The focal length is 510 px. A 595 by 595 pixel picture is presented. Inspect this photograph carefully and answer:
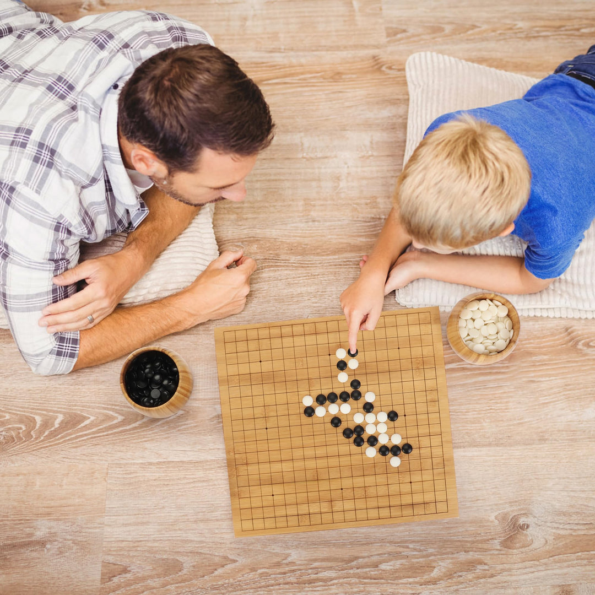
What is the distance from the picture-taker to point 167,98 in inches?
33.4

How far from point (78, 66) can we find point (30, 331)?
1.78ft

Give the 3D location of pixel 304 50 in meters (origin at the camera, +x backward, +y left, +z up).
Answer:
(-1.40, -0.02, 0.68)

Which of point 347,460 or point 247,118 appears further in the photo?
point 347,460

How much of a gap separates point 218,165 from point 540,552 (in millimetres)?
1082

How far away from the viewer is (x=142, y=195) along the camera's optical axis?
124cm

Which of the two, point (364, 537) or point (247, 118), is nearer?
point (247, 118)

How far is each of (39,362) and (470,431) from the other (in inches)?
38.6

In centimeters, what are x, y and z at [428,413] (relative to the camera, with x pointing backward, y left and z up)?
(-114, -29, -26)

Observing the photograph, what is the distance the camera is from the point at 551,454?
3.84ft

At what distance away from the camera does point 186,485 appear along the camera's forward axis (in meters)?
1.16

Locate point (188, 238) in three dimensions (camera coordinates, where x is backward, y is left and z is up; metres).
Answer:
(-1.26, 0.27, 0.15)

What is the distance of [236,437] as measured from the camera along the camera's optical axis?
113cm

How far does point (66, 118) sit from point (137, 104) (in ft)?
0.61

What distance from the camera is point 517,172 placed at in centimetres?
88

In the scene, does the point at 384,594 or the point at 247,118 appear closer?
the point at 247,118

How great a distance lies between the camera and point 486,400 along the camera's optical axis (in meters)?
1.19

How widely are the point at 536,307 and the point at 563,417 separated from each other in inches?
10.4

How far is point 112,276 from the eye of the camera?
1118 millimetres

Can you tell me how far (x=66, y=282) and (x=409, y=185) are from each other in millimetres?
711

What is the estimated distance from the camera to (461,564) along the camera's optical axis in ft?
3.72
